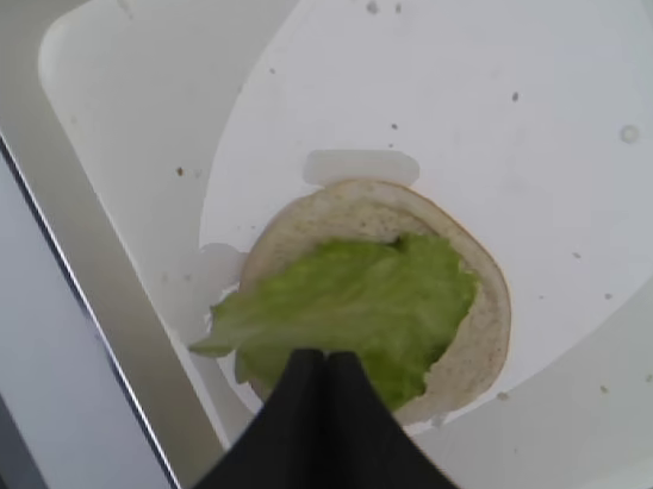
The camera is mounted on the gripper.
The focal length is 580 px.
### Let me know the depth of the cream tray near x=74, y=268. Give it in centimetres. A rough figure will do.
19 cm

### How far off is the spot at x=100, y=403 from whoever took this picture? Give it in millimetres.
216 mm

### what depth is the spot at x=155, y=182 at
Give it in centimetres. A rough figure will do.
20 cm

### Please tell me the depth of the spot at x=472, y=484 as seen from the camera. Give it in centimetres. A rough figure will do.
21 cm

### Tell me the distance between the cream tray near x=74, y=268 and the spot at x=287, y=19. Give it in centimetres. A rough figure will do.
11 cm

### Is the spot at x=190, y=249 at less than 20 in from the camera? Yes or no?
Yes

